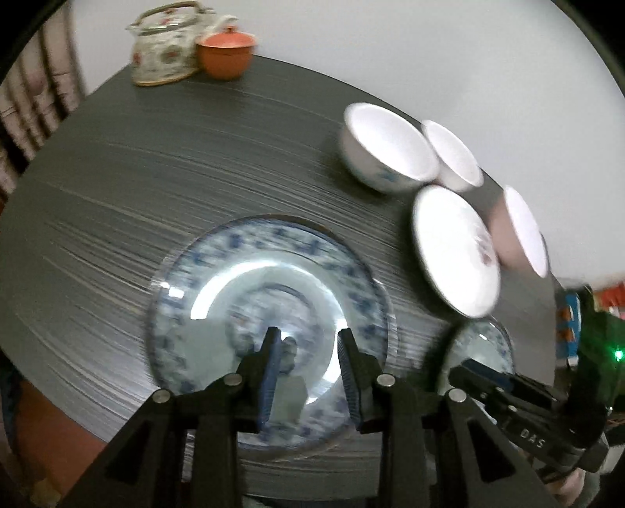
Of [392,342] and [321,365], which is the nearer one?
[321,365]

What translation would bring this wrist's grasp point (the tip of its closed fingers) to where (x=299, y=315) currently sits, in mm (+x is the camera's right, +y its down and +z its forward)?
(-11, 4, 57)

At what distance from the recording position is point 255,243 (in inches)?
7.29

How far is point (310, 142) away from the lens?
253 millimetres

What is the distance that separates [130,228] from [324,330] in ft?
0.631

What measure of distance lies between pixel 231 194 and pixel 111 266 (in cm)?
12.7

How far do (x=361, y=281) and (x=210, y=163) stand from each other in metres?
0.184

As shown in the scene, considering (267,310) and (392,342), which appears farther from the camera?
(392,342)

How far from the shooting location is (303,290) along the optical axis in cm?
19.3

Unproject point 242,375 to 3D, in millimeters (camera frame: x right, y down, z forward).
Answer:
(-26, 40, 80)

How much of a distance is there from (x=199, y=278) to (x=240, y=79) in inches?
11.81

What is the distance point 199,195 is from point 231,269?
0.080 meters

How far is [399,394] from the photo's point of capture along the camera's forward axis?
0.222 feet

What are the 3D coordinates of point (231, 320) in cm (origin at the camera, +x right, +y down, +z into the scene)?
(-6.1, 4.0, 17.0)

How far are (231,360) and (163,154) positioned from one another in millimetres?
209

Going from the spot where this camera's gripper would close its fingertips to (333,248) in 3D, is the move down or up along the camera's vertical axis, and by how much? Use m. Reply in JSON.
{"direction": "up", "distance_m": 0.051}

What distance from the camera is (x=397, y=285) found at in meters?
0.228

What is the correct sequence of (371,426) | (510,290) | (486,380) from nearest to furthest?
1. (371,426)
2. (486,380)
3. (510,290)

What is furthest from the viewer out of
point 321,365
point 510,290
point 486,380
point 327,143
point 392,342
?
point 510,290

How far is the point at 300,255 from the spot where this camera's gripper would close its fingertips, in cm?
8.0

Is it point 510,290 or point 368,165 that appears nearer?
point 368,165

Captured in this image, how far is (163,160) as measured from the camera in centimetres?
19.0

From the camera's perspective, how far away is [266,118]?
0.809 feet

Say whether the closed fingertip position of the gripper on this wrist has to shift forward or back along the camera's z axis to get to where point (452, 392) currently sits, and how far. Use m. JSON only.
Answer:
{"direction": "back", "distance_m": 0.065}

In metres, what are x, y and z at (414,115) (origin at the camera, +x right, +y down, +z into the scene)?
(0.194, -0.292, 0.361)

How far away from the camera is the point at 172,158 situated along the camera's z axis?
0.638 feet

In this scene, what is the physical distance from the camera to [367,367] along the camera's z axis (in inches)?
3.41
